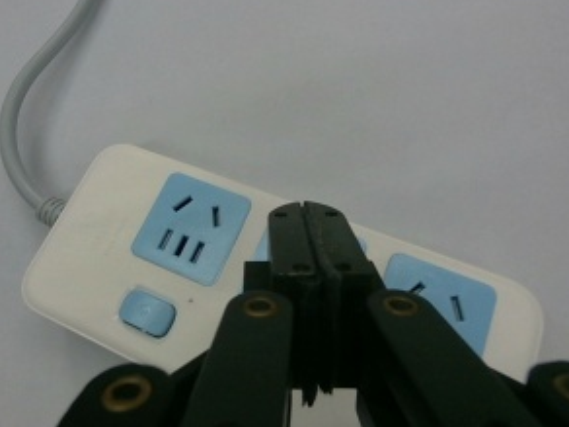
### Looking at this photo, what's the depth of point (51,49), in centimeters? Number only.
20.5

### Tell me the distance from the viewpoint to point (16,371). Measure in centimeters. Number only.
16.1

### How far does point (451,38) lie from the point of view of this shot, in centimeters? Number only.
20.6

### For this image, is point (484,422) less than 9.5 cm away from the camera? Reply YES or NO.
YES

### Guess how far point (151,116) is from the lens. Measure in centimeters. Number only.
20.1

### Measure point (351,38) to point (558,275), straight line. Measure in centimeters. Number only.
13.9

